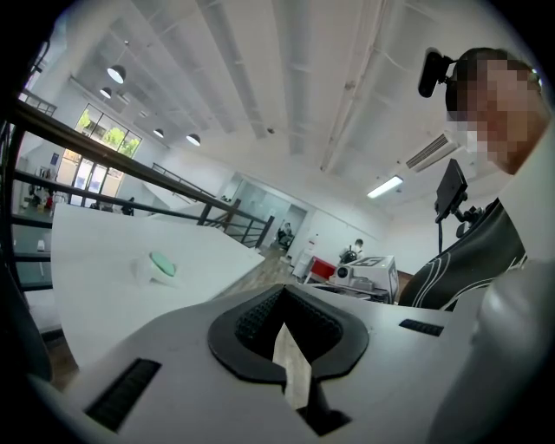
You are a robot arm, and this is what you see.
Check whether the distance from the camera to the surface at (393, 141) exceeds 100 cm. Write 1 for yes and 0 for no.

1

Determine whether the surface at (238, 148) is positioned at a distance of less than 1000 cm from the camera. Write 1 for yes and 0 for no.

1

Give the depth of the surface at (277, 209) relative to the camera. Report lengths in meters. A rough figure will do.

6.56 m

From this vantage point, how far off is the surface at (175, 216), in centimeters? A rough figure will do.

93 cm

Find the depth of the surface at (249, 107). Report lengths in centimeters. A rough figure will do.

331 cm

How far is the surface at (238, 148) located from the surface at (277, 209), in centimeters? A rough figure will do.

337 cm

